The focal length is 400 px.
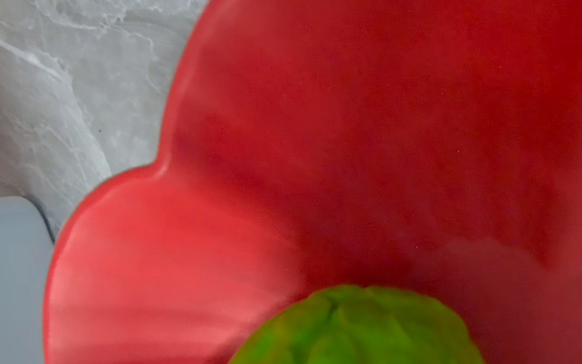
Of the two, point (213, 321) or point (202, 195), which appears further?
point (213, 321)

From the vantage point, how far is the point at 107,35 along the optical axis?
0.573 feet

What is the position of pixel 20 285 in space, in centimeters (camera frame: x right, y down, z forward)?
(-10.7, 4.1, 18.9)

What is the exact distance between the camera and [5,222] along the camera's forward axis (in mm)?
197

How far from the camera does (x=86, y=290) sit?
0.362 feet

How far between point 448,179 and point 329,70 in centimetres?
3.7

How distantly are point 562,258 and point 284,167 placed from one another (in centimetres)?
7.0

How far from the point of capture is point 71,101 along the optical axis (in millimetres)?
191

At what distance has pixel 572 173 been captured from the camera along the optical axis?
0.07 metres

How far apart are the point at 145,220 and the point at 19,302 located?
0.12 m

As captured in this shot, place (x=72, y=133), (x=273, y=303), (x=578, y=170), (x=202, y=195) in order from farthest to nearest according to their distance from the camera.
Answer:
(x=72, y=133) → (x=273, y=303) → (x=202, y=195) → (x=578, y=170)

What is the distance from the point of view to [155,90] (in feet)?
0.53

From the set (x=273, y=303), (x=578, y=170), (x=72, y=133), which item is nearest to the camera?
(x=578, y=170)

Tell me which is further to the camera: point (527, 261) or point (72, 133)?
point (72, 133)

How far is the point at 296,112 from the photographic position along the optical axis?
86 mm

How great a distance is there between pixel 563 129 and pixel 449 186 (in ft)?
0.09

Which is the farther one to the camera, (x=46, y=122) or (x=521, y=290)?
(x=46, y=122)

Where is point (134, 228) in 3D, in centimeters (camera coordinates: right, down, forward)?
(-3.4, 1.0, 10.1)

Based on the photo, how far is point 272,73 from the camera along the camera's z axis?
80mm

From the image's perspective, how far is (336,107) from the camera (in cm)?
8.4

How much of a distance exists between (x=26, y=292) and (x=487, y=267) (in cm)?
18.4

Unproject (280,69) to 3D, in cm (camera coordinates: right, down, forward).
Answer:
(-0.1, -2.0, 8.0)

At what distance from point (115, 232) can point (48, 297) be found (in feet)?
0.09
